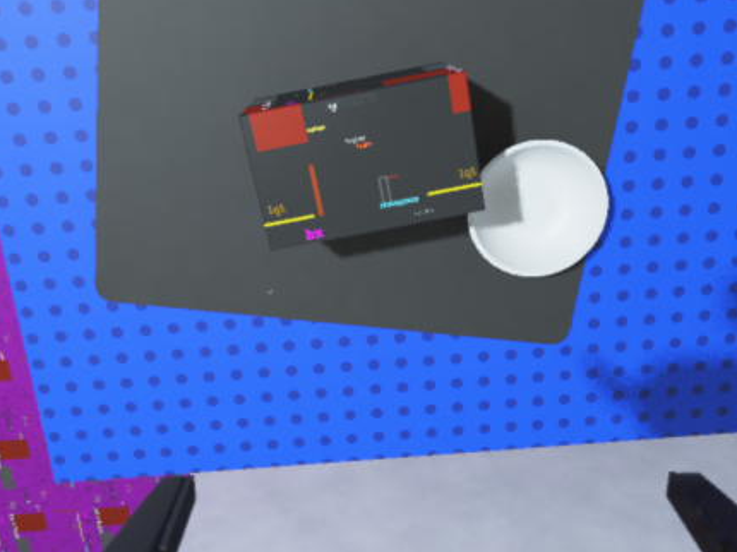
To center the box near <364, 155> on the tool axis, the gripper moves 1.1 centimeters to the left and 0.9 centimeters up.
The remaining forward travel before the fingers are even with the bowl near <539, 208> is 35.1 centimeters.
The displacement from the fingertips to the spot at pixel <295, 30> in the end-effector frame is 5.4 centimeters to the left, 7.1 centimeters up and 34.8 centimeters forward.
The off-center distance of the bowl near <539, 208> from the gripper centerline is 10.4 centimeters to the right.
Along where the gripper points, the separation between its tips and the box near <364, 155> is 26.7 centimeters.
